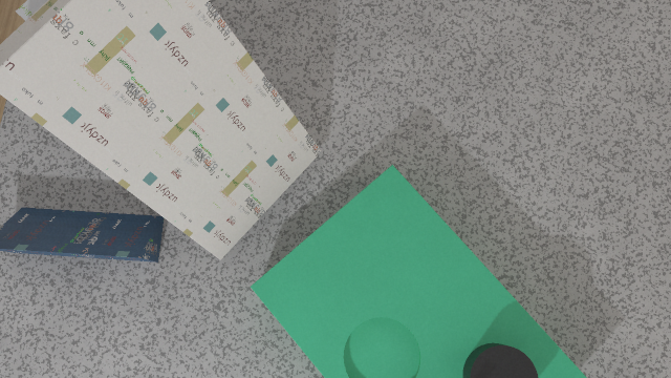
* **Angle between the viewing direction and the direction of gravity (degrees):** 12°
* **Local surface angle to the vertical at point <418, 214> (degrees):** 90°
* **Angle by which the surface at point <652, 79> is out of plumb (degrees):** 90°
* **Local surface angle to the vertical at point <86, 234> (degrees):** 39°
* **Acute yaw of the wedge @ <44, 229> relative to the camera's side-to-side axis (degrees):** 4°
